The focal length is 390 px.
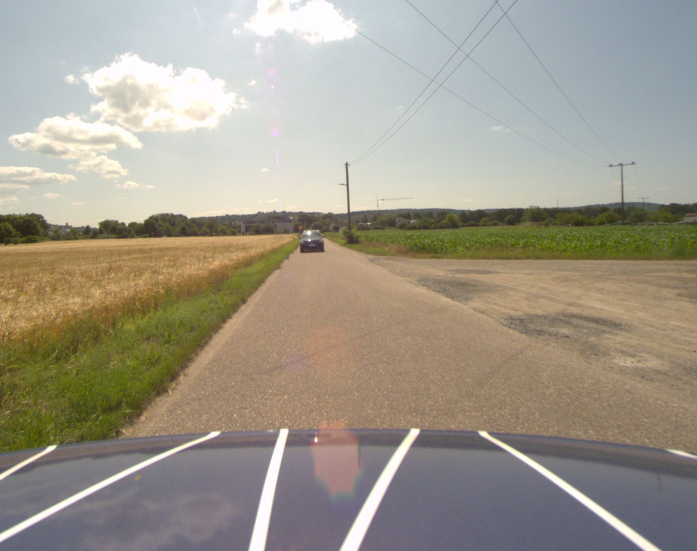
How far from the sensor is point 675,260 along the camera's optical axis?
1799 centimetres

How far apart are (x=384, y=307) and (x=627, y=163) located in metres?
94.3

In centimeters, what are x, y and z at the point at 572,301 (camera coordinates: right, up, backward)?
(507, -54, -1020)

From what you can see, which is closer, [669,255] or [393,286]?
[393,286]

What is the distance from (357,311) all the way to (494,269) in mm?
10312

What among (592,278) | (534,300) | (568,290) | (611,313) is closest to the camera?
(611,313)

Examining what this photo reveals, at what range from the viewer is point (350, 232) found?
38990 millimetres

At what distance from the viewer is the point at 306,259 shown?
2337 centimetres

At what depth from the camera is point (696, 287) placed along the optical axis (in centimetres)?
1230

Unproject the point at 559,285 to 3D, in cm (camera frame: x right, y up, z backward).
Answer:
(599, -22, -1266)

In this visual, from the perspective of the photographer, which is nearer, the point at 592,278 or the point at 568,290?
the point at 568,290

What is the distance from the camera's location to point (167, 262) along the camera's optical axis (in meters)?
14.6

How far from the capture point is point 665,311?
9205 millimetres

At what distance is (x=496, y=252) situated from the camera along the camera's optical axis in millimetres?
21493

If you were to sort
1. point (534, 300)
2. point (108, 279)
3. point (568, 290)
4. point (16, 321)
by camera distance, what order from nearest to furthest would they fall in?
point (16, 321) → point (108, 279) → point (534, 300) → point (568, 290)

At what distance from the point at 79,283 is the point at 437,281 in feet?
34.4

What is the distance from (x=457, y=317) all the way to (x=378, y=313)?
158 centimetres

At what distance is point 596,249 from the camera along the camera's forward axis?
20347 millimetres

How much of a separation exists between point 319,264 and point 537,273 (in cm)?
899

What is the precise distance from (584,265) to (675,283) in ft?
15.3

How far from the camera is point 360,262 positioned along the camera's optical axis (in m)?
20.5

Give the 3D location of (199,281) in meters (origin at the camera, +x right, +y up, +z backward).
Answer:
(-4.13, -0.17, -10.15)
